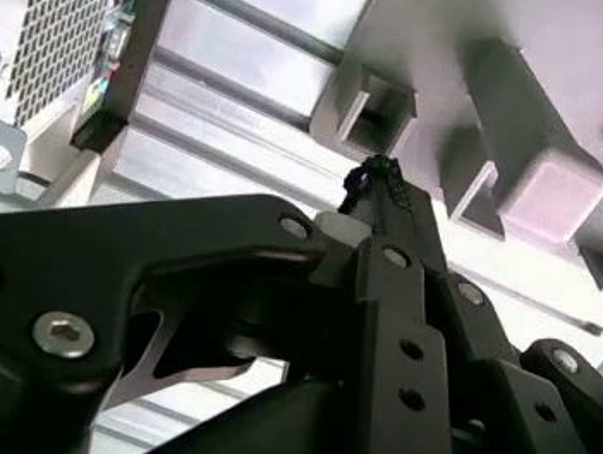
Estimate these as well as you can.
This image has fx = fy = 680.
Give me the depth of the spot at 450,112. 34.9 cm.
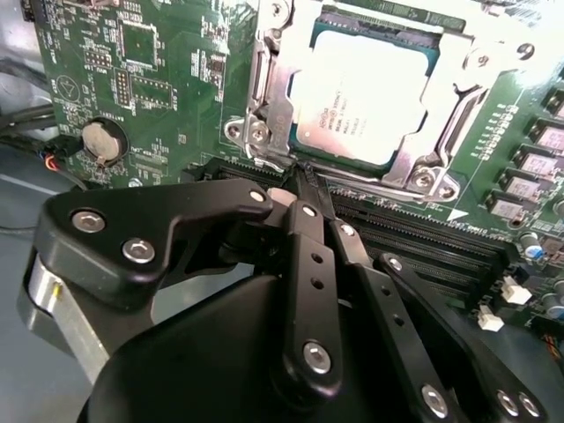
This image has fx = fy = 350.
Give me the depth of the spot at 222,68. 14.2 cm.
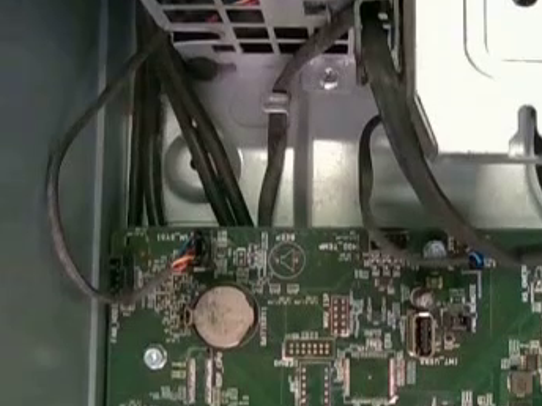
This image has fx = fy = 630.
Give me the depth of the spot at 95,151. 21.8 cm.
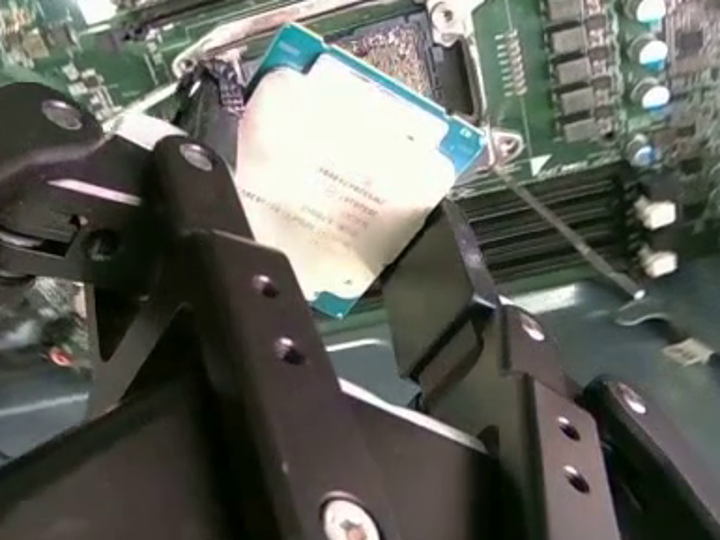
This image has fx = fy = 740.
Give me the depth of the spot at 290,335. 8.5 cm.
